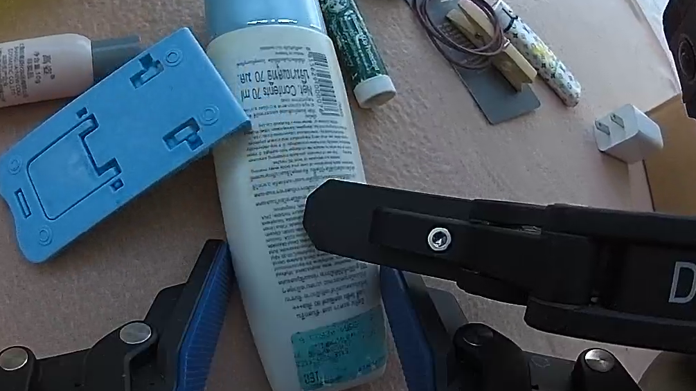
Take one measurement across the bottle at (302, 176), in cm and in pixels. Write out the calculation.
Real size ≈ 4.4 cm
Endpoints: (218, 191), (362, 167)
Apparent size = sqrt((362 - 218)^2 + (191 - 167)^2) = 146 px
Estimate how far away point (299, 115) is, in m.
0.12
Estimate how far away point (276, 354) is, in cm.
10.6
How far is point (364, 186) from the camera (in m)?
0.10
